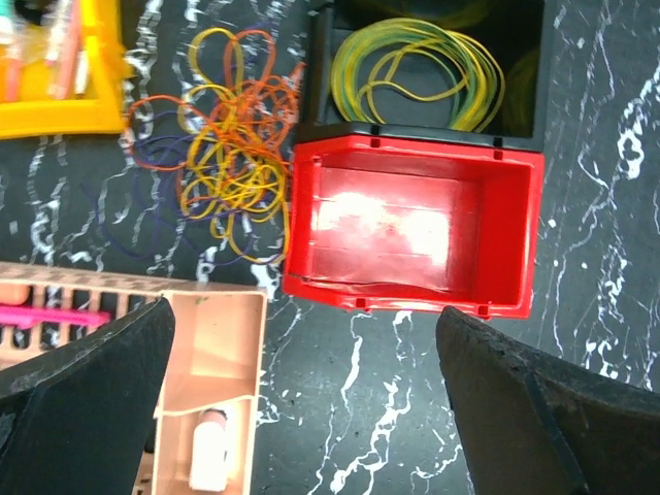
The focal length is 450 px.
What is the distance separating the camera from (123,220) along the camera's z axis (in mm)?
376

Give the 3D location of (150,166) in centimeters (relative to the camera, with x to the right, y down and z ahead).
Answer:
(-15.5, -7.0, 37.7)

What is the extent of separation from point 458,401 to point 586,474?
57mm

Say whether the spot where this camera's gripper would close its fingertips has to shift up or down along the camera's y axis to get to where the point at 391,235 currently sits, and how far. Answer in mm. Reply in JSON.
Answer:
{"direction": "up", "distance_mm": 29}

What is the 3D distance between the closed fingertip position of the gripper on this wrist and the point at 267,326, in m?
0.247

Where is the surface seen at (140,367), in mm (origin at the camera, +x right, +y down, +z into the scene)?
(-52, 33, 118)

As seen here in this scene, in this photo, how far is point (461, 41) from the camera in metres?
0.380

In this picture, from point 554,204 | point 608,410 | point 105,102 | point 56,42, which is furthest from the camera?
point 554,204

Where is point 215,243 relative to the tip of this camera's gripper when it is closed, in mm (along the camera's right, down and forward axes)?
(-90, -22, 234)

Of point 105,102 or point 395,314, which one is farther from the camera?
point 395,314

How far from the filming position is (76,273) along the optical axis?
0.353 meters

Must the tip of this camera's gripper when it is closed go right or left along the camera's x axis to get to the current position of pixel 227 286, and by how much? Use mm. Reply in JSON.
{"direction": "left", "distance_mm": 74}

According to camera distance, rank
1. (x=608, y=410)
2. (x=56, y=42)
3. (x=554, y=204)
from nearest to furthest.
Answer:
(x=608, y=410) → (x=56, y=42) → (x=554, y=204)

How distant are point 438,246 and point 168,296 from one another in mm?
232

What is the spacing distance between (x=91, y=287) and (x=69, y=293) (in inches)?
3.12

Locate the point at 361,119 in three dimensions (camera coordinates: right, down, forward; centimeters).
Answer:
(2.7, -11.1, 38.8)

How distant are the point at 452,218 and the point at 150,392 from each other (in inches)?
12.75

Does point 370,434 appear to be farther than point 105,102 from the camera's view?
Yes

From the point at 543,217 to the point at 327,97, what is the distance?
0.221 meters

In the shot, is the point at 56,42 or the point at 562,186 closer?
the point at 56,42

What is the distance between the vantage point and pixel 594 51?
41.4 cm

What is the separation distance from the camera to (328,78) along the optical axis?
0.354 m

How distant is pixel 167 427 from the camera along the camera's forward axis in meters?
0.294

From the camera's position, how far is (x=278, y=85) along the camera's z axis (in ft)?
1.272

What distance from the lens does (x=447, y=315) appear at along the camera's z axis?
0.138 metres

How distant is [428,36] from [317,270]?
22.0 cm

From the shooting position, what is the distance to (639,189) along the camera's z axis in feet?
1.368
